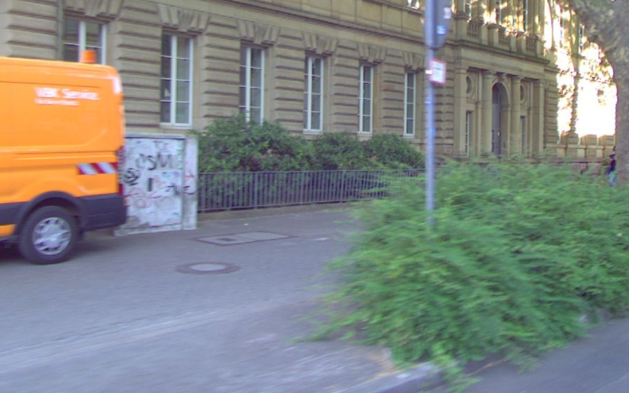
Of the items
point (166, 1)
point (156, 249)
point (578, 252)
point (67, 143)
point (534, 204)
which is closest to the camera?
point (578, 252)

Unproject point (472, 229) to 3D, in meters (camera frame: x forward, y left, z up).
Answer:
(5.62, -1.25, -0.25)

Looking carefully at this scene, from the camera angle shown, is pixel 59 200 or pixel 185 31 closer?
pixel 59 200

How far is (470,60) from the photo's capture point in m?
25.3

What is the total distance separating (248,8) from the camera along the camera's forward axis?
18.5m

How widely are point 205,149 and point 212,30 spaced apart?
414 centimetres

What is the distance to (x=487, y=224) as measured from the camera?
6.46 m

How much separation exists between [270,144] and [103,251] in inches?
274

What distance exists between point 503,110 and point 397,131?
33.5ft

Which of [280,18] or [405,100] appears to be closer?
[280,18]

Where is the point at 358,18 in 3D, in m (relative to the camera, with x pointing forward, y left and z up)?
(21.76, -1.38, 5.38)

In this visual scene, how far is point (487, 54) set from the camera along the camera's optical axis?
26147 mm

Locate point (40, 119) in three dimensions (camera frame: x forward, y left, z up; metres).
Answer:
(8.33, 3.27, 0.89)

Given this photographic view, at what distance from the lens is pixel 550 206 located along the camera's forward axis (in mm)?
6791

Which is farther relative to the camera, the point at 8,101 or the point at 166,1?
the point at 166,1

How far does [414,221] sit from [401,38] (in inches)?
747

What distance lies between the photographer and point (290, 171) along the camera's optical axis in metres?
16.7

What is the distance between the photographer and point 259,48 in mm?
19713

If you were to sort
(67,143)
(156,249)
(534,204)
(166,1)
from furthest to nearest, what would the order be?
(166,1)
(156,249)
(67,143)
(534,204)

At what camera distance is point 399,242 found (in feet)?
19.5

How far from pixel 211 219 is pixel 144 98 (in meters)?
4.68

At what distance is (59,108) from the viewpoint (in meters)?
8.51

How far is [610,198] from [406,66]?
17.1 meters
